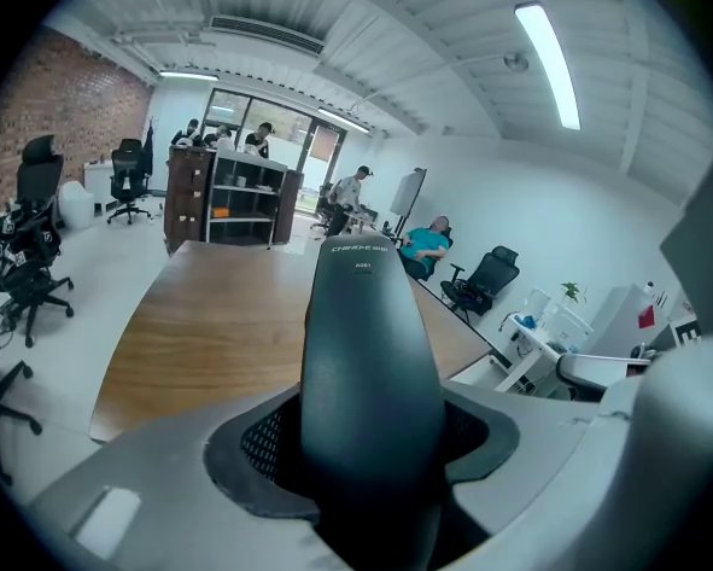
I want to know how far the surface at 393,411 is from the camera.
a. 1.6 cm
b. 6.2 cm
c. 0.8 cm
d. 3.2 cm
b
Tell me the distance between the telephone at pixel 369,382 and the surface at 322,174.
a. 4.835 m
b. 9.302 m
a
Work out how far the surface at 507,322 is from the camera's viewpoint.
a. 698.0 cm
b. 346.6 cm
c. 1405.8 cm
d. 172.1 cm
d
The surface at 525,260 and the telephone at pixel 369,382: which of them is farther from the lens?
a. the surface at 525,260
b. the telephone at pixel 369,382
a
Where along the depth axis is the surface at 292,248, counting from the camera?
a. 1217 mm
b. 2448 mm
b
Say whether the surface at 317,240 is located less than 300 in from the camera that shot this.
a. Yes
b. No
a
